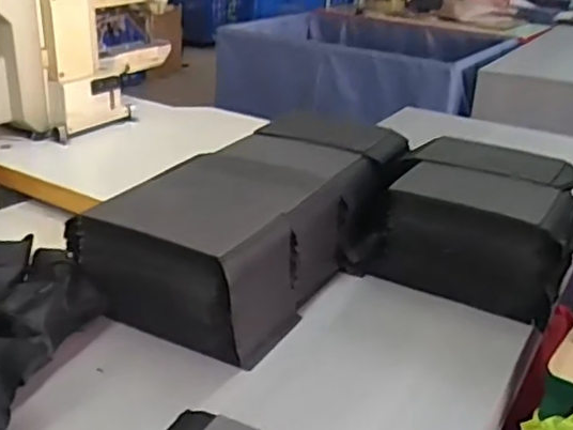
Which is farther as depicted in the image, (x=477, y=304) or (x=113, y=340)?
(x=477, y=304)

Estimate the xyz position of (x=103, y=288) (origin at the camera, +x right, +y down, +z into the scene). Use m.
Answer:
(-0.251, 0.101, 0.941)

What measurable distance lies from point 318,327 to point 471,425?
9.31 inches

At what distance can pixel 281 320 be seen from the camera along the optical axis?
958 millimetres

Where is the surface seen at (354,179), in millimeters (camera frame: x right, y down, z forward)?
(104, -55, 1070)

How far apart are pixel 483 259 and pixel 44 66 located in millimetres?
965

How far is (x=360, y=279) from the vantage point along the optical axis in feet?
3.524

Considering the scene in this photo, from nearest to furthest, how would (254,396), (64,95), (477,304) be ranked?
(254,396)
(477,304)
(64,95)

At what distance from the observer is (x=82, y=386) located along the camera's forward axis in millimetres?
825

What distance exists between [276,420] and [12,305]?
1.161 ft

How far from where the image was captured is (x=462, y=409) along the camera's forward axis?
2.777 feet

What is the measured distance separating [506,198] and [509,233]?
0.074 metres

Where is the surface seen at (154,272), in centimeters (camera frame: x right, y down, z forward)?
(-17.1, 7.4, 89.2)

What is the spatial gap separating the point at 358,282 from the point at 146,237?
0.358m

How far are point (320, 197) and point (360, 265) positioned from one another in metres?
0.171

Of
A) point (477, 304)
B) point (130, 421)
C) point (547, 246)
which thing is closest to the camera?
point (130, 421)

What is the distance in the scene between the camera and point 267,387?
86.2 centimetres

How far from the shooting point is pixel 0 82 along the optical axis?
4.550ft

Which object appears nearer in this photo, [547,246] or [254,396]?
[254,396]

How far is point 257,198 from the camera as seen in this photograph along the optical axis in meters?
0.963

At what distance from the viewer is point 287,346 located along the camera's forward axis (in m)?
0.920

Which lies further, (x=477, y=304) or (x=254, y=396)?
(x=477, y=304)

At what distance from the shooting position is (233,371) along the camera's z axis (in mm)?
878
